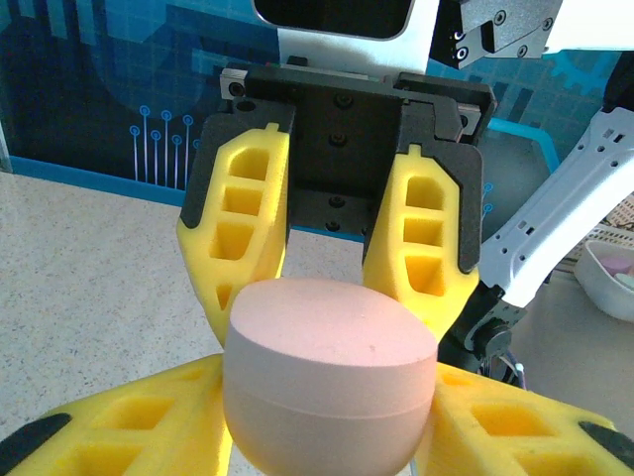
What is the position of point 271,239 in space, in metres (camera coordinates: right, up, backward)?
(-0.012, -0.001, -0.104)

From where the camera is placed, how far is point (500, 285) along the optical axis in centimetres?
37.4

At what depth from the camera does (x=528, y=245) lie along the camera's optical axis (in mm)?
365

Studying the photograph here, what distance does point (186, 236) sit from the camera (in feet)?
0.327

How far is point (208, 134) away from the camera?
4.35 inches

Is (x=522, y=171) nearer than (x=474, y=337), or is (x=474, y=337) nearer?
(x=474, y=337)

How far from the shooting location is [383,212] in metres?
0.113

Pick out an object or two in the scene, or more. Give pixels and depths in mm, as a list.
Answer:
- white dish (606, 288): 639 mm

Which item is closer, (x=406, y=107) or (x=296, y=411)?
(x=296, y=411)

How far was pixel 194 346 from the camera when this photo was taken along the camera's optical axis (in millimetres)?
435

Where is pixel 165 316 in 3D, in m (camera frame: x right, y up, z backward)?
(-0.181, -0.095, -0.461)

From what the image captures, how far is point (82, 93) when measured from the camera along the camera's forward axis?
2.057 ft

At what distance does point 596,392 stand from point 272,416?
0.617 metres

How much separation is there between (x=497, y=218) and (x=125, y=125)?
0.685 m

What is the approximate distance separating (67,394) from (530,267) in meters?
0.457

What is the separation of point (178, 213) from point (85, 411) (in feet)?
1.998

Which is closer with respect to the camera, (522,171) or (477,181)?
(477,181)

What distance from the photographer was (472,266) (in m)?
0.100
